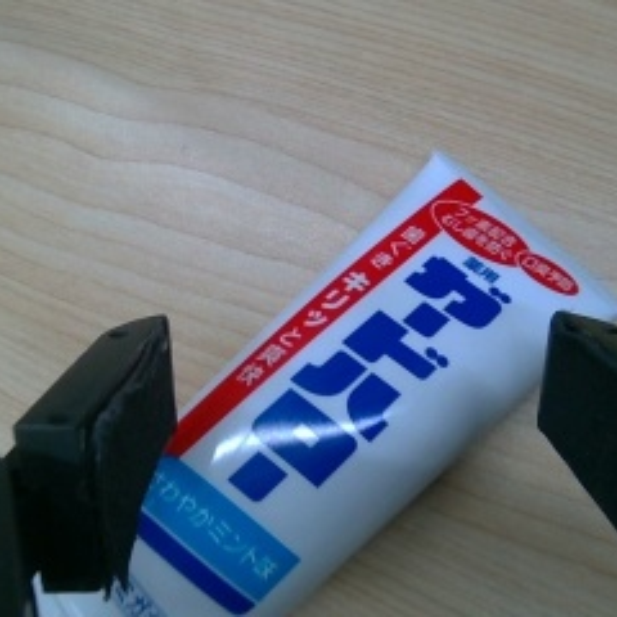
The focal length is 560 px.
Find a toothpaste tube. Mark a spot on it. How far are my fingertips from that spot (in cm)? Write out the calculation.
Where the fingertips would meet: at (353, 351), depth ≈ 11.2 cm
Toothpaste tube: at (345, 425), depth ≈ 10.8 cm
Forward = object depth - fingertip depth = 10.8 - 11.2 = -0.4 cm
Right of the fingertips ≈ -0.2 cm
Down from the fingertips ≈ 1.4 cm
Distance = √(forward² + right² + down²) = √((-0.4)² + (-0.2)² + 1.4²) = 1.5 cm
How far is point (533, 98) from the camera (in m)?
0.162
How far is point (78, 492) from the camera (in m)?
0.064
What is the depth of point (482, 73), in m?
0.165
